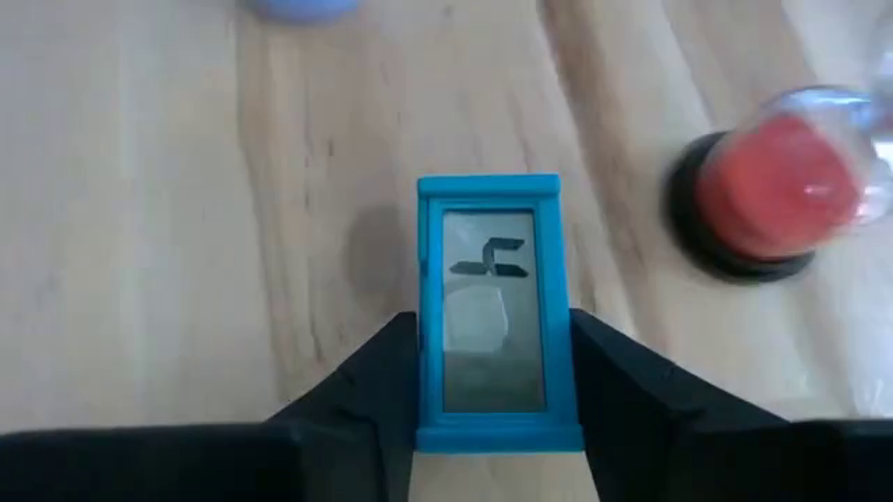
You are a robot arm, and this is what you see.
* **the red hourglass z distance from camera (centimeters):** 10
* **estimated width of the teal block (centimeters):** 3
* **the teal block span (centimeters):** 6
* **the red hourglass seen at x=775, y=195 to the teal block seen at x=491, y=310 dist (centimeters):** 7
